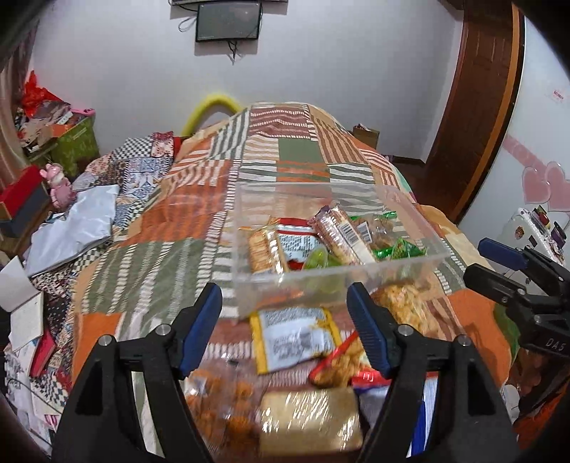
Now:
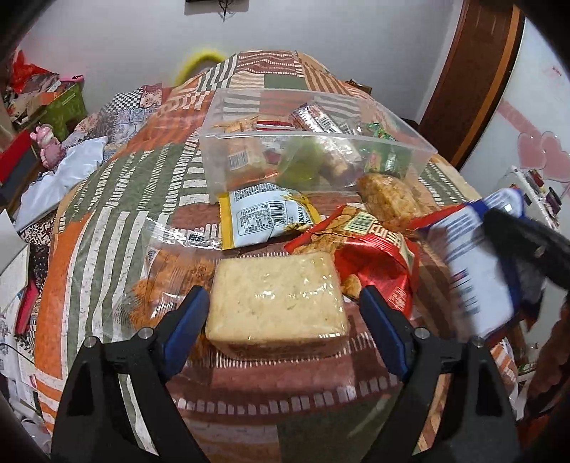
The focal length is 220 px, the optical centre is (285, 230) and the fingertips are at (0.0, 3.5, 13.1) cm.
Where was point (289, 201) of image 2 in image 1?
[316, 329]
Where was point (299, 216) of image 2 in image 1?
[324, 343]
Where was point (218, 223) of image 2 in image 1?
[251, 342]
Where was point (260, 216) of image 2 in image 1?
[290, 346]
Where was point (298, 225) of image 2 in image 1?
[323, 353]
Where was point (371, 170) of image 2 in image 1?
[388, 280]
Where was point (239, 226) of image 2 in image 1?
[272, 353]
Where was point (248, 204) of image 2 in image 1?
[279, 332]
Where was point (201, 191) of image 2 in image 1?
[229, 303]
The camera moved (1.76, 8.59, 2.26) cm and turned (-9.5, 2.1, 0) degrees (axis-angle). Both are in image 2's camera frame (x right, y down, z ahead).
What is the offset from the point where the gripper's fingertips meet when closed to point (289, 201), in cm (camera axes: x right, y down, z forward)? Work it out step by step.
Same point in image 1: (316, 329)
Lens distortion: too large to triangulate
Depth by eye: about 18.5 cm
Right of the camera = (x - centre x) * depth / focal length = (289 - 285) * 18.5 / 220 = 0.3 cm
Down from the camera = (y - centre y) * depth / focal length = (201 - 230) * 18.5 / 220 = -2.4 cm
From the fingertips = (right, down, depth) - fingertips = (0.3, -2.4, 18.5) - (0.0, 3.5, 13.1) = (0.3, -5.9, 5.4) cm
Between the fingers? no
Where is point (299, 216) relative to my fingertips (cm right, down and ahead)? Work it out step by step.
Same point in image 1: (324, 343)
Lens distortion: too large to triangulate
Depth by eye: about 17.8 cm
Right of the camera = (x - centre x) * depth / focal length = (299 - 285) * 17.8 / 220 = 1.1 cm
Down from the camera = (y - centre y) * depth / focal length = (216 - 230) * 17.8 / 220 = -1.1 cm
From the fingertips = (right, down, depth) - fingertips = (1.1, -1.1, 17.8) - (0.0, 3.5, 13.1) = (1.1, -4.6, 4.7) cm
Between the fingers? no
